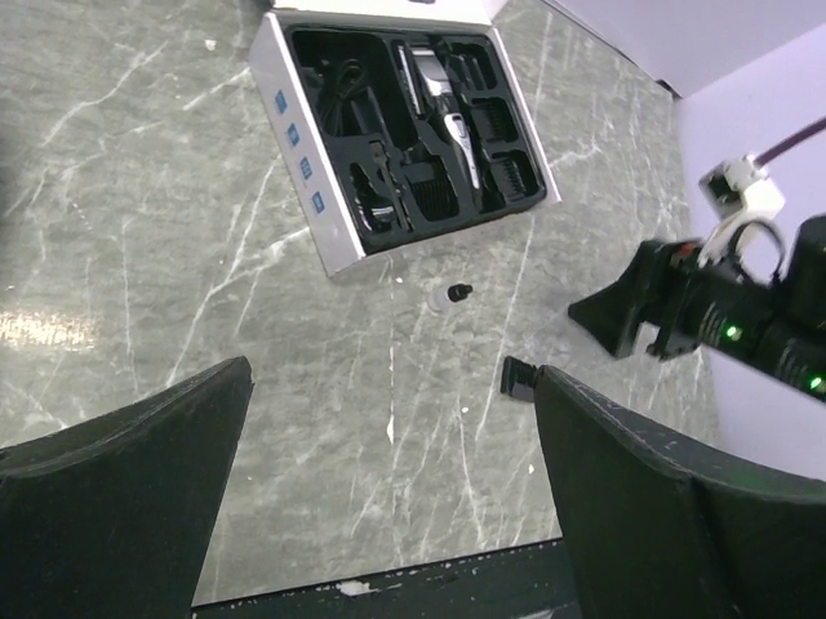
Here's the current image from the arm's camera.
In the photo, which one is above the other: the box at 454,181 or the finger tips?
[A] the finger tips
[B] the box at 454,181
B
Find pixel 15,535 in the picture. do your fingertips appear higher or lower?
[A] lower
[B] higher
B
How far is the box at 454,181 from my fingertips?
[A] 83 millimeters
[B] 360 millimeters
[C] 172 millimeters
B
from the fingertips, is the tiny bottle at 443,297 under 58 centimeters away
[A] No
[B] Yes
B
